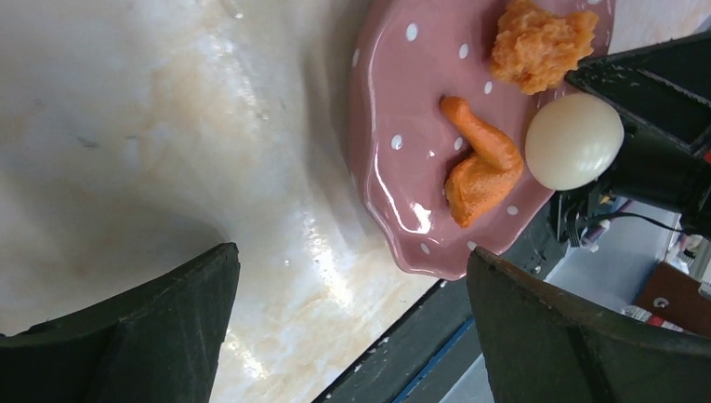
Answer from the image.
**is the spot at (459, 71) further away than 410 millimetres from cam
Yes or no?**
No

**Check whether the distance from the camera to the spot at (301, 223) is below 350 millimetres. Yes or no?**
Yes

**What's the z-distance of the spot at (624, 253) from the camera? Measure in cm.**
55.2 centimetres

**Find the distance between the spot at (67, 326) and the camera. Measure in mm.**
74 millimetres

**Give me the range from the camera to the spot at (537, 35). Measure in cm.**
17.8 centimetres

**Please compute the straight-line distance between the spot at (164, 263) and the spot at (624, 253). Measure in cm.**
60.4 centimetres

